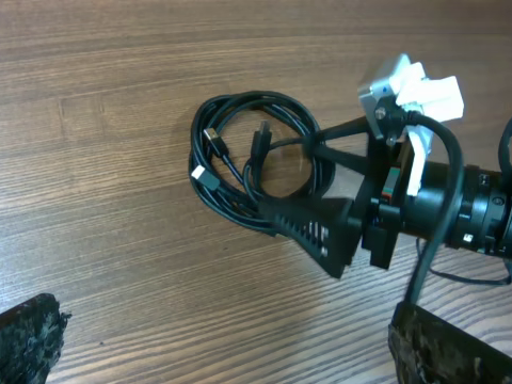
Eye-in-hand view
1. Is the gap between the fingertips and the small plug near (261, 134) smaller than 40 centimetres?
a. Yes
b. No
a.
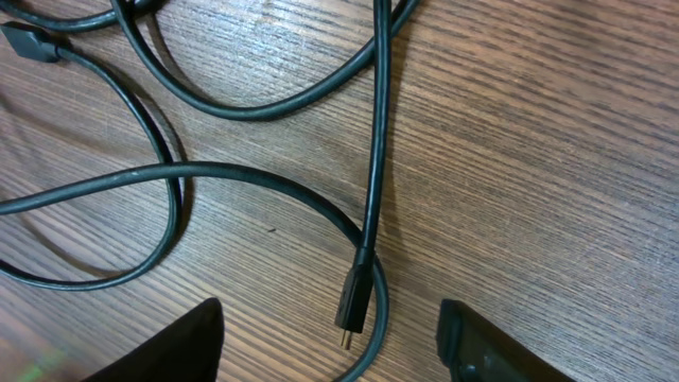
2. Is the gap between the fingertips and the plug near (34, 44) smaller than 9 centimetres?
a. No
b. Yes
a.
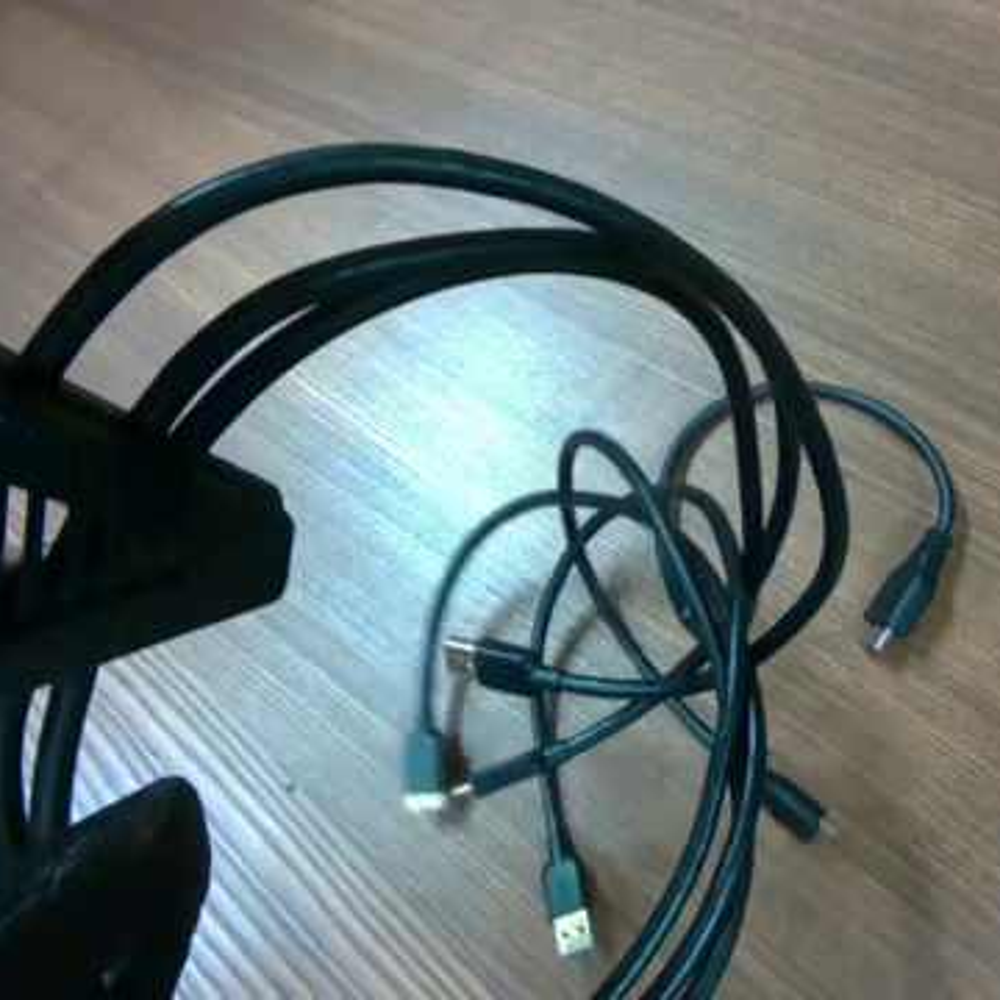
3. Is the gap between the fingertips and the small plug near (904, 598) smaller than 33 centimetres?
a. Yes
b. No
a.
